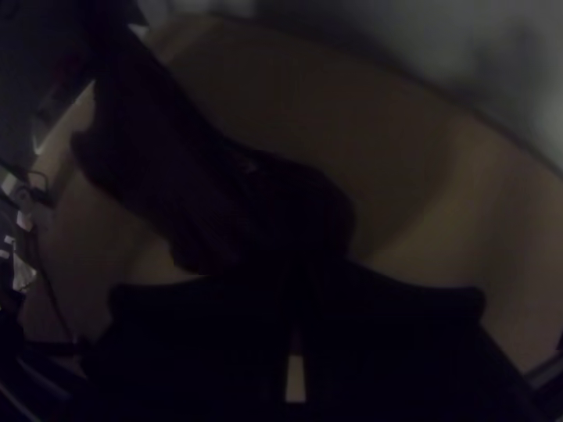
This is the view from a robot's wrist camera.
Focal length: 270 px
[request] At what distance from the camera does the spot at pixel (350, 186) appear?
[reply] Roughly 0.356 meters
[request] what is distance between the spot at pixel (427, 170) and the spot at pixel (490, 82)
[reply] Roughly 0.270 meters
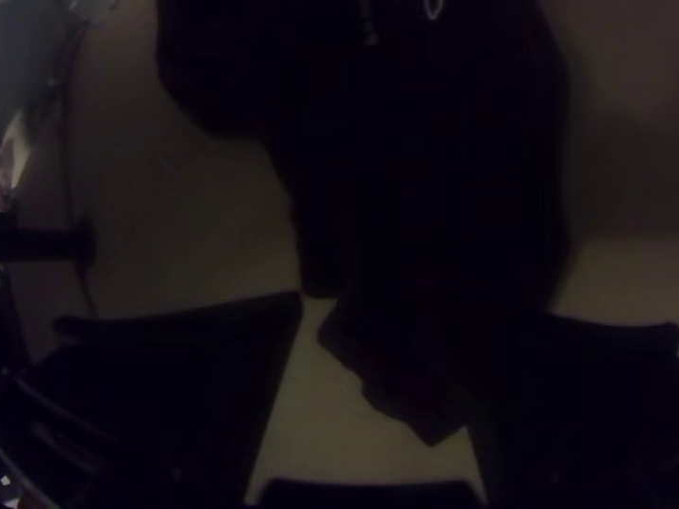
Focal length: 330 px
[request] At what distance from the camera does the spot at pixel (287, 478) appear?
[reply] Roughly 0.196 meters
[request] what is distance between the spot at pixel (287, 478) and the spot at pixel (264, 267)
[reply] Roughly 0.159 meters
